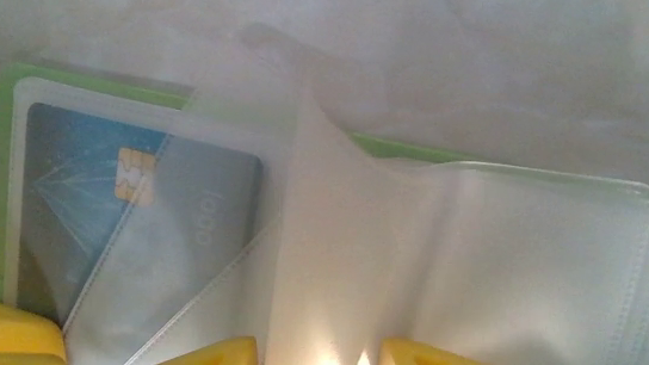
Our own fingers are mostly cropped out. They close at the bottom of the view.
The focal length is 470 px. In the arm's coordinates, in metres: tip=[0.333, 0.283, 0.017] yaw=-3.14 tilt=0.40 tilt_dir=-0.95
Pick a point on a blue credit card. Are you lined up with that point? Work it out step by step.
Blue credit card: pixel (94, 169)
Where the gripper would land: (324, 356)
Error right in the image: about -0.053 m
Error up in the image: about 0.037 m
Image right, in the arm's axes = (cos(yaw), sin(yaw)) = (cos(-3.14), sin(-3.14)) = (-1.000, -0.002)
Image up, in the arm's axes = (-sin(yaw), cos(yaw)) = (0.002, -1.000)
Move = error right * image right + error up * image up = -0.053 * (-1.000, -0.002) + 0.037 * (0.002, -1.000) = (0.053, -0.037) m
Target = tip + move = (0.333, 0.283) + (0.053, -0.037) = (0.386, 0.246) m
Length of the move = sqrt(0.053^2 + (-0.037)^2) = 0.065 m
Lined up (within 0.02 m)? 0.065 >= 0.02, so no
